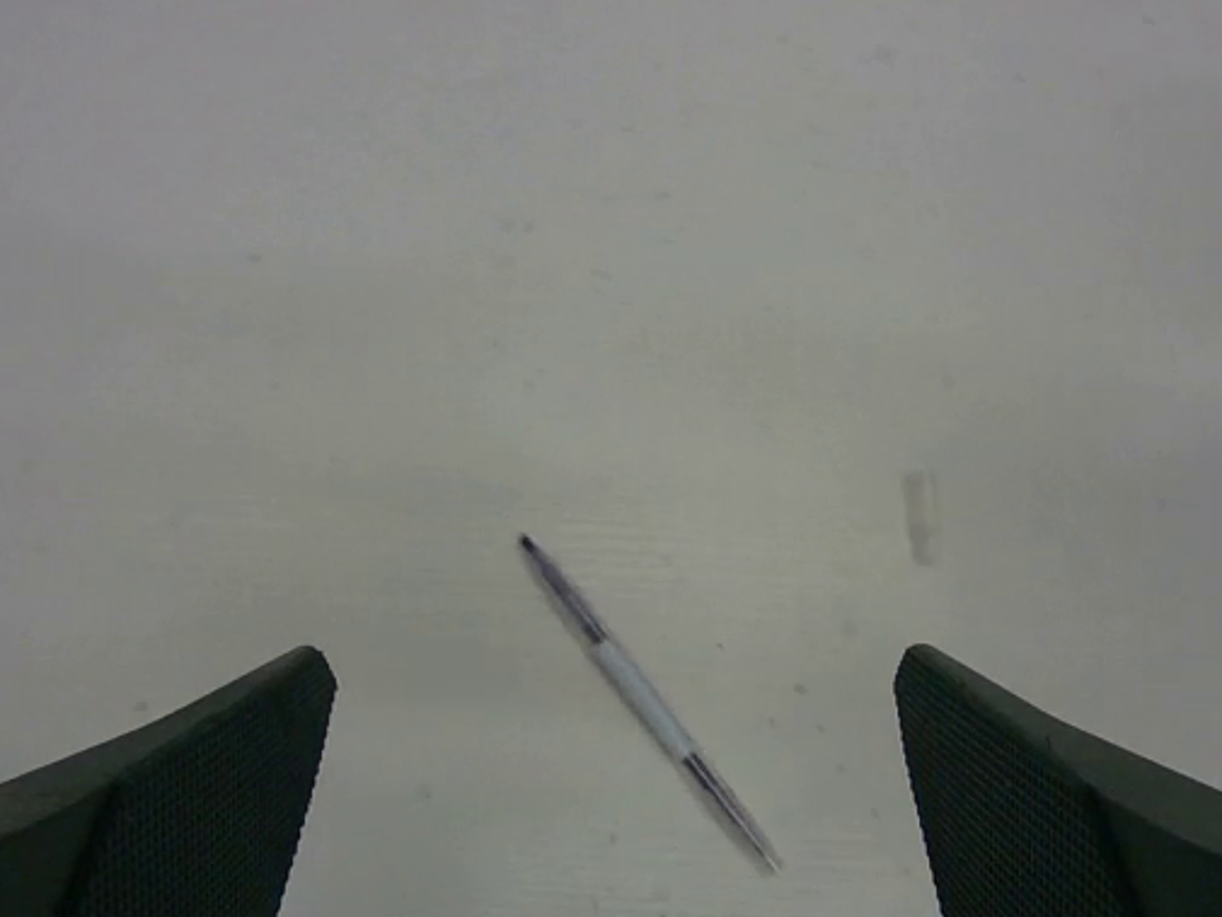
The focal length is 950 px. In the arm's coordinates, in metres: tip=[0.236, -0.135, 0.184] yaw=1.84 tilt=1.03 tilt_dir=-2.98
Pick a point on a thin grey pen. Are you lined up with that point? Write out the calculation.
Thin grey pen: pixel (644, 705)
Where the gripper would land if lowered straight down: (530, 726)
Offset right in the picture ≈ 0.038 m
Offset up in the picture ≈ 0.007 m
Picture right, in the arm's axes = (cos(yaw), sin(yaw)) = (cos(1.84), sin(1.84)) = (-0.266, 0.964)
Picture up, in the arm's axes = (-sin(yaw), cos(yaw)) = (-0.964, -0.266)
Move = offset right × picture right + offset up × picture up = 0.038 × (-0.266, 0.964) + 0.007 × (-0.964, -0.266) = (-0.017, 0.035) m
Goal = tip + move = (0.236, -0.135) + (-0.017, 0.035) = (0.219, -0.100) m
Length of the move = √((-0.017)² + 0.035²) = 0.039 m
Lined up (within 0.02 m)? 0.039 ≥ 0.02, so no
